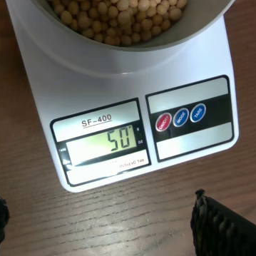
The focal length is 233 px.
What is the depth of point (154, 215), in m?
0.21
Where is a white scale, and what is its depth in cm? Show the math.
Pixel: (50, 93)
Endpoints: (34, 96), (235, 88)
Apparent span = √((235 - 34)² + (96 - 88)²) = 201 px
Physical span ≈ 15.5 cm
Distance from the camera = focal length · physical span / apparent span = 233 · 15.5 / 201 = 18.0 cm
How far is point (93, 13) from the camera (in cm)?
13.4
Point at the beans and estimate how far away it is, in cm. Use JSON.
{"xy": [121, 17], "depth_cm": 13.4}
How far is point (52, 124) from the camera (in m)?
0.17
